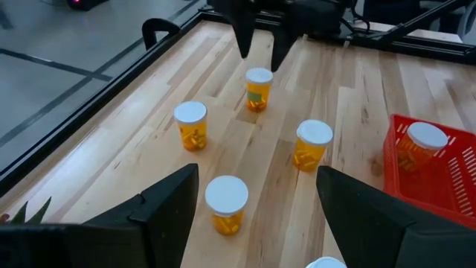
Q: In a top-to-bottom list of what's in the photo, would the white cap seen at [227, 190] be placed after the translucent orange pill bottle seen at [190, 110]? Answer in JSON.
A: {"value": "yes"}
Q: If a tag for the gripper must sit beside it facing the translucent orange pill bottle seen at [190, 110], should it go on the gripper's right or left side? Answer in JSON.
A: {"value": "left"}
